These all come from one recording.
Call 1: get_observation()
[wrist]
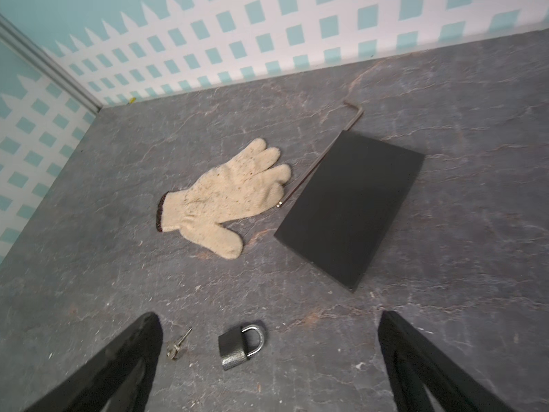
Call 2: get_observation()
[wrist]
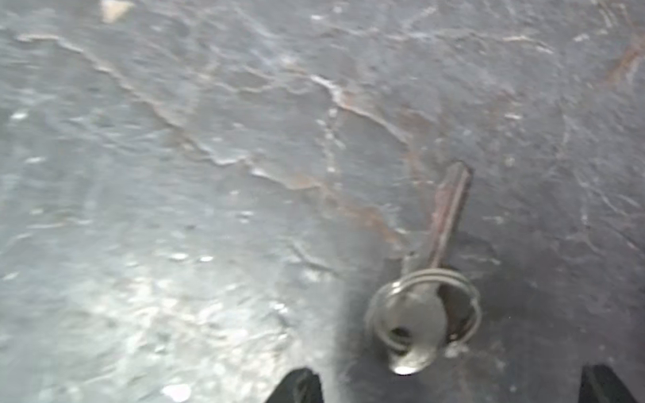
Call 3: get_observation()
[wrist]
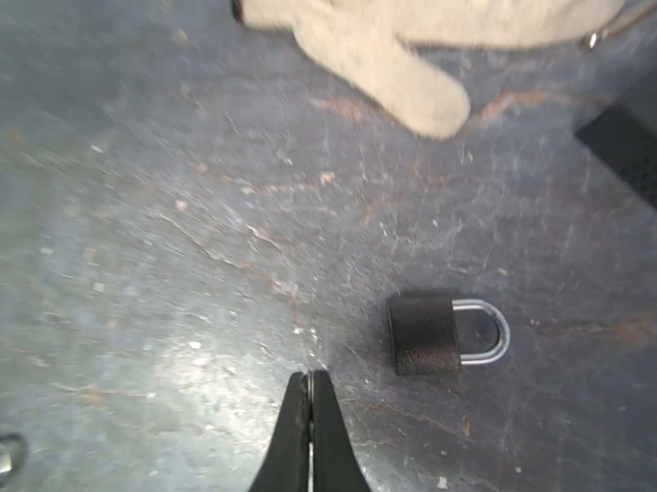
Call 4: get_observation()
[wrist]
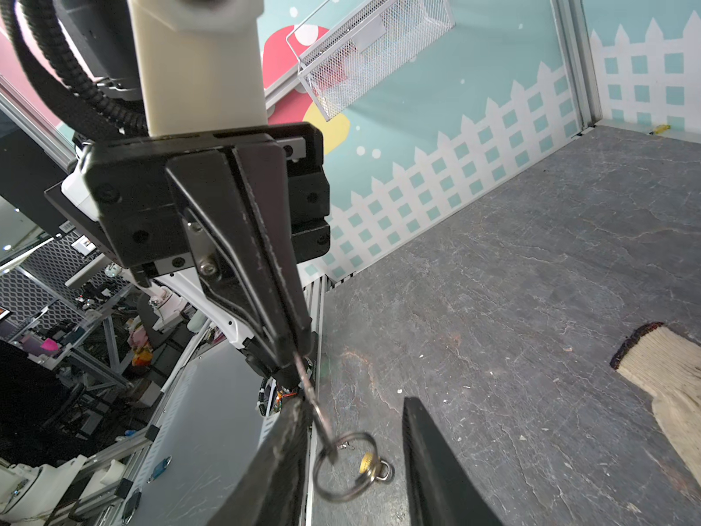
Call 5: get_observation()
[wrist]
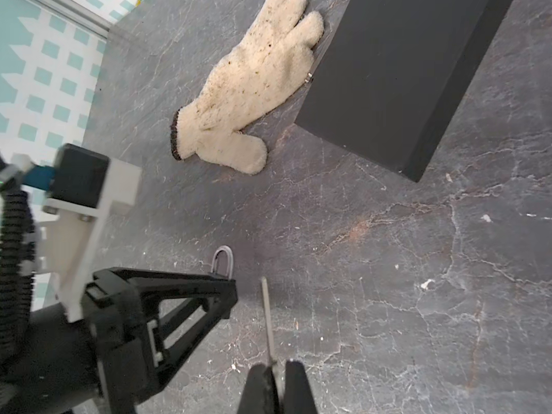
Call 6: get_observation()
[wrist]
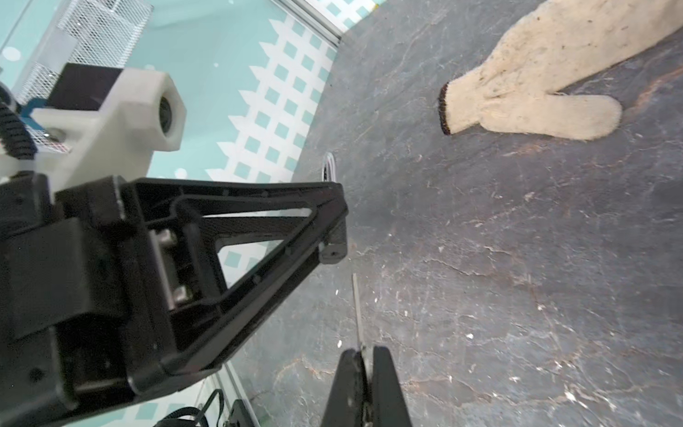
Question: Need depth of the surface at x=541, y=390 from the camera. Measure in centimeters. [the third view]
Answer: approximately 13.0 centimeters

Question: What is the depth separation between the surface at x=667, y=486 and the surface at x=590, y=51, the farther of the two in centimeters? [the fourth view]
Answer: approximately 33.3 centimeters

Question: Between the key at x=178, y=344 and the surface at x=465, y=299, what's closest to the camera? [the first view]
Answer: the surface at x=465, y=299

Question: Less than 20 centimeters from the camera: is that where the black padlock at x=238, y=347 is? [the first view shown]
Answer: nope

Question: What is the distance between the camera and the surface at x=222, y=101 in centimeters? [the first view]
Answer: approximately 46.0 centimeters

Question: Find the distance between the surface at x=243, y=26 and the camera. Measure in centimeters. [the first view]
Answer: approximately 41.3 centimeters

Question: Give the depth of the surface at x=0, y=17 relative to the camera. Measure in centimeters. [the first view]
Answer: approximately 49.6 centimeters

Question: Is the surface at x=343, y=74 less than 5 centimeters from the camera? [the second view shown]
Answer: nope

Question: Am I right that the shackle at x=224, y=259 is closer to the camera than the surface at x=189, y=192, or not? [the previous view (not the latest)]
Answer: yep

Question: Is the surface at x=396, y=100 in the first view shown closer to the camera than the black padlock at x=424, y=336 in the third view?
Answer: nope

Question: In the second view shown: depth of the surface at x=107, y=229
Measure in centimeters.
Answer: approximately 12.9 centimeters

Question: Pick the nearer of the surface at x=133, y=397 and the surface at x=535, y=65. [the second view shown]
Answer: the surface at x=535, y=65

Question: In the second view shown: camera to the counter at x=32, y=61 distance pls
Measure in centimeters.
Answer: approximately 12.9 centimeters

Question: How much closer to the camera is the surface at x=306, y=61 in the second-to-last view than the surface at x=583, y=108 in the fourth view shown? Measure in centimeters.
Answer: 34.4 centimeters

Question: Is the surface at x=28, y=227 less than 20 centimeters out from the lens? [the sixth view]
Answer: yep

